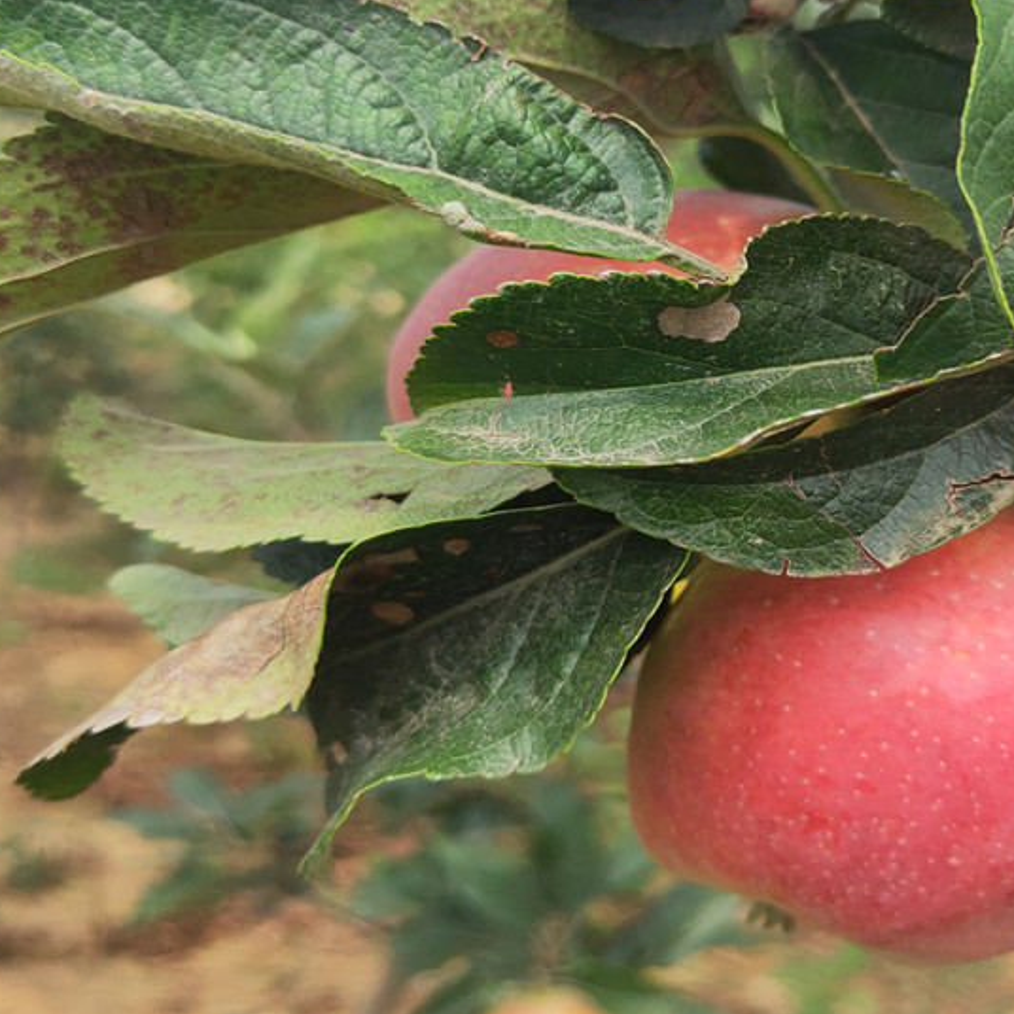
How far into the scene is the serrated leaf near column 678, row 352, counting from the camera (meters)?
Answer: 0.241 meters.
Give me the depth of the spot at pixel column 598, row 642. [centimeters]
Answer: 25.4 centimeters.
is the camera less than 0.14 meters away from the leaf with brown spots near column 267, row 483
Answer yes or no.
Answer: No.
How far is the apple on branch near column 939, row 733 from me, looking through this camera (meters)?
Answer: 0.270 meters.
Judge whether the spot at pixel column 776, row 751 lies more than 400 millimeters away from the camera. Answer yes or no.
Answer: No.
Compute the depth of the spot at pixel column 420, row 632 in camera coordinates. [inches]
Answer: 10.5 inches.
